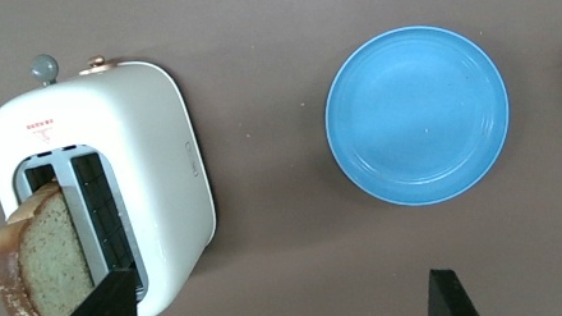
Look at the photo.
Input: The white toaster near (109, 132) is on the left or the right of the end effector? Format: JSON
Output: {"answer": "left"}
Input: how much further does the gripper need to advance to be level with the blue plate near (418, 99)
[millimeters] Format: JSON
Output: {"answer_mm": 391}
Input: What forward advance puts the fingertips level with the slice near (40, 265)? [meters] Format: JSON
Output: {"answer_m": 0.203}
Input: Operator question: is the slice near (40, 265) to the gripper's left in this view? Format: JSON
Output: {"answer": true}
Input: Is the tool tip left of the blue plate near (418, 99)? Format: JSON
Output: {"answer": true}
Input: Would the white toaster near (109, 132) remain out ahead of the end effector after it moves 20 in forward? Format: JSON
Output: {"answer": false}
